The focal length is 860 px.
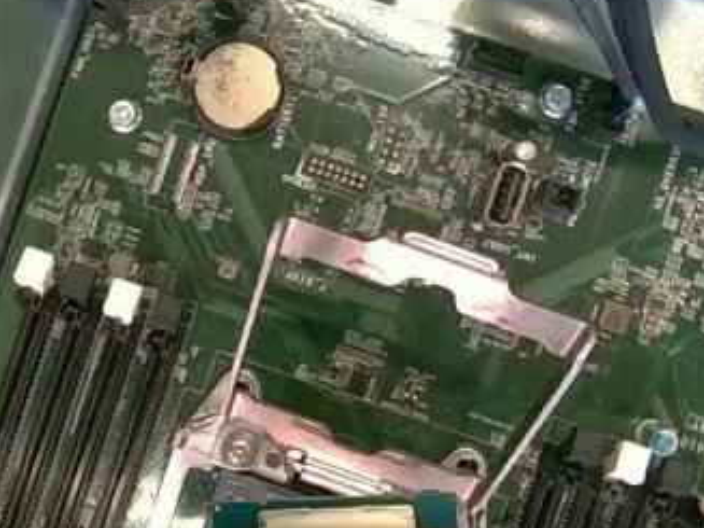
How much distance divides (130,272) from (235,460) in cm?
5.0

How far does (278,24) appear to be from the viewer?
7.96 inches

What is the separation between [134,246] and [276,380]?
46 millimetres

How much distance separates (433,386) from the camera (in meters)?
0.201

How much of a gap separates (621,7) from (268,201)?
0.283 feet

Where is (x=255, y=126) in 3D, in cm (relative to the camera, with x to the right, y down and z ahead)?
(-2.2, -3.1, 19.4)

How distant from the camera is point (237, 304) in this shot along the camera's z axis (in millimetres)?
199

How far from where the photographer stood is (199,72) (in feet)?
0.639

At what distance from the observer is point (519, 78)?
202 millimetres

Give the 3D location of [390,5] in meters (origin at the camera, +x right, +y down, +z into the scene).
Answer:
(0.009, -0.065, 0.217)

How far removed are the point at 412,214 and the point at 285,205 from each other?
1.17 inches

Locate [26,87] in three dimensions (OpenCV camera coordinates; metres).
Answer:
(-0.072, -0.039, 0.187)

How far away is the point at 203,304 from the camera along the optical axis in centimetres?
19.9

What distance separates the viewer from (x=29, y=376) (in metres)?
0.192

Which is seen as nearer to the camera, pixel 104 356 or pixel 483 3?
pixel 104 356

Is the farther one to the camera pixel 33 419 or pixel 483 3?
pixel 483 3

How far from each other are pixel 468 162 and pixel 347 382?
5.9 centimetres

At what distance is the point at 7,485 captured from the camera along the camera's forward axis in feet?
0.641

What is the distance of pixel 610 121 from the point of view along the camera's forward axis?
19.0 centimetres

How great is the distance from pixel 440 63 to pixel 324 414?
0.284 feet
